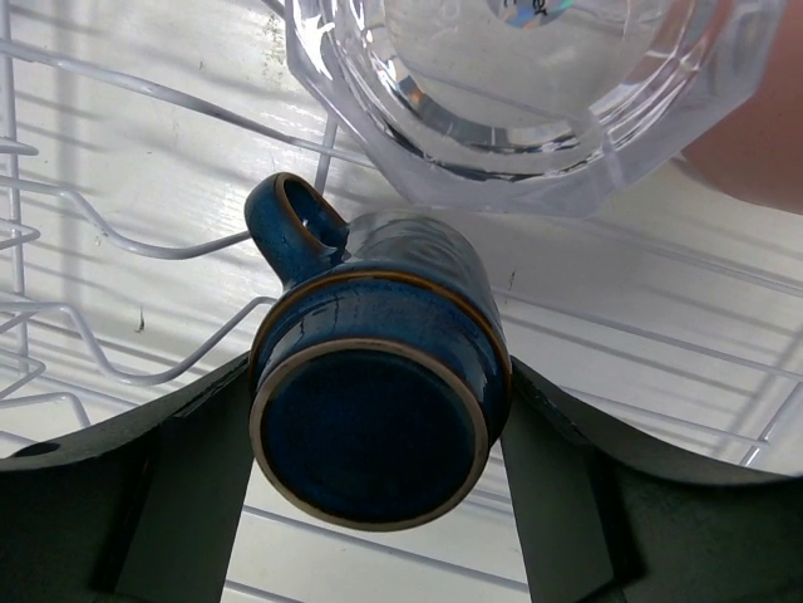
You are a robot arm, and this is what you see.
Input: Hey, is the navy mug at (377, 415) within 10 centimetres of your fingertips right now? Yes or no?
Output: yes
